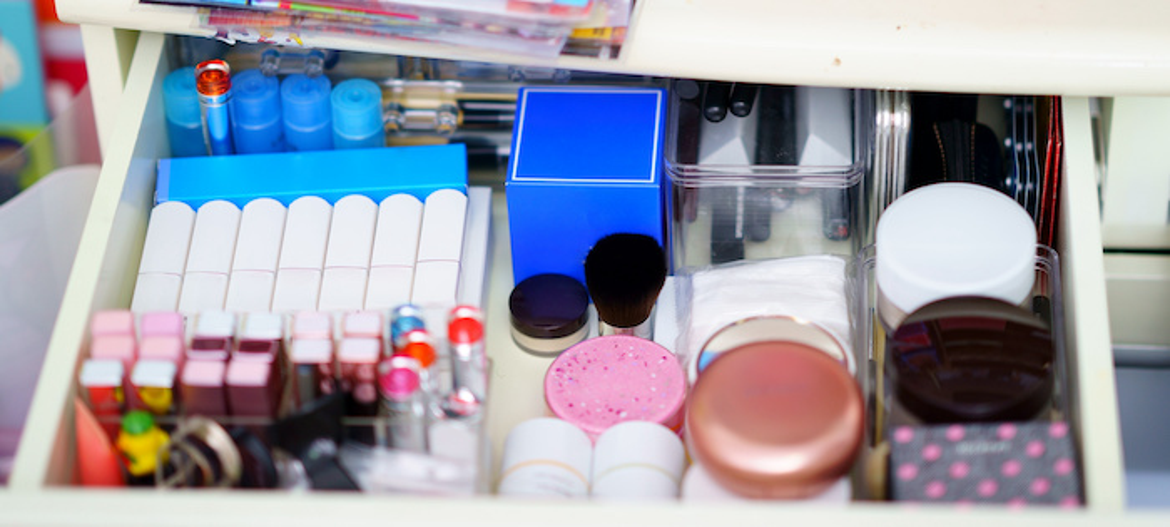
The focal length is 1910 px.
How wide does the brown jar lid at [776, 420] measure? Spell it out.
seven centimetres

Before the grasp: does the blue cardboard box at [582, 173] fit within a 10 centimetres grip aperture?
yes

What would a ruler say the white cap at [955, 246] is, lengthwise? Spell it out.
seven centimetres

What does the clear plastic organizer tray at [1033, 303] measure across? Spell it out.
nine centimetres

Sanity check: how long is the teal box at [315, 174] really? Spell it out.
fourteen centimetres

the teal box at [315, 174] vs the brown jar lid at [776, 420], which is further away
the teal box

